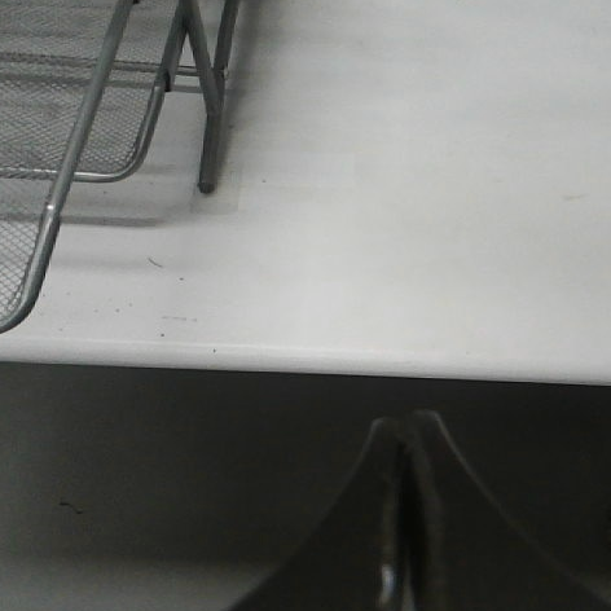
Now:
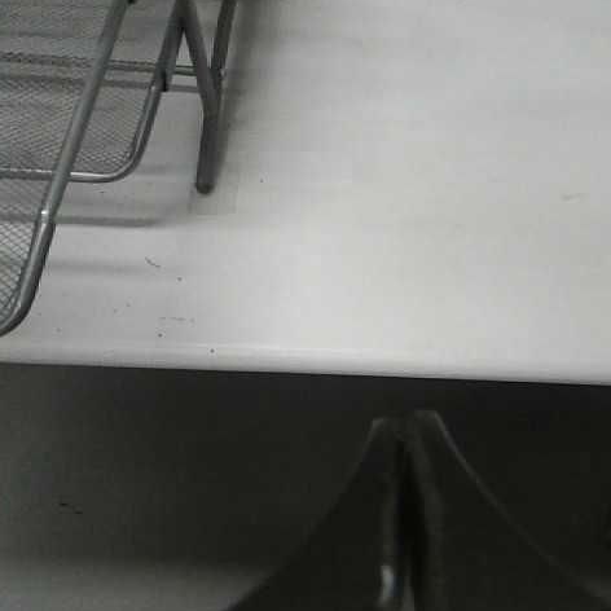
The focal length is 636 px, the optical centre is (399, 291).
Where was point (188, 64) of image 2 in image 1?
[191, 64]
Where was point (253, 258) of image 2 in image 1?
[255, 258]
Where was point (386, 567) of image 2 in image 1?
on the gripper
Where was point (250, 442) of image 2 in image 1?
[250, 442]
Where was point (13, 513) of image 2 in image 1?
[13, 512]
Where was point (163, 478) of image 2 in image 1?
[164, 478]
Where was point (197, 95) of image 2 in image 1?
[200, 95]
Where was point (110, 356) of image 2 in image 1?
[113, 355]
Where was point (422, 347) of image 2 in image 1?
[424, 347]
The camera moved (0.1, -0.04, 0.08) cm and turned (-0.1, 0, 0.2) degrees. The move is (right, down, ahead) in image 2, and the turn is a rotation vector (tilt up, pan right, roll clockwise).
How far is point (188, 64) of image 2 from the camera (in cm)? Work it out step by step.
Same point in image 1: (191, 64)
Lens distortion: small
Without the rotation = (191, 64) rotated by (0.1, 0, -0.2) degrees = (190, 63)
Parallax in x = 190 - 188 = 2 px, too small to triangulate
Depth: about 44.5 cm
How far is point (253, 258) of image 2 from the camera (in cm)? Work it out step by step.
Same point in image 1: (255, 258)
Lens distortion: small
Without the rotation = (255, 258) rotated by (0.1, 0, -0.2) degrees = (255, 257)
Parallax in x = 255 - 253 = 2 px, too small to triangulate
Depth: about 39.6 cm
